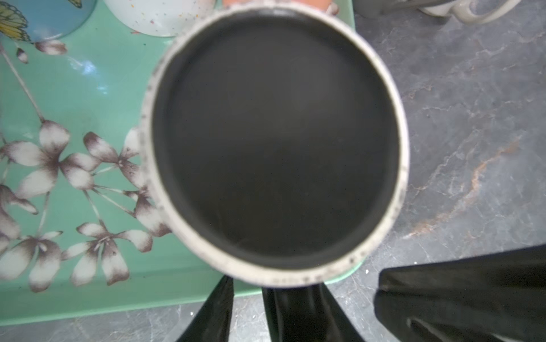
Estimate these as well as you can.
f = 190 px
If the green tray seen at (86, 87) were pushed sideways toward the image's middle, would it go right or left?
A) right
B) left
A

Would the horizontal pixel coordinate of the centre be larger than that of the green tray seen at (86, 87)?
A) yes
B) no
A

Suppose a robot must pull the mug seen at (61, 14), not push it, so it lines up with the image centre. Which side of the mug should the gripper hold, right or left?
A) right
B) left
A

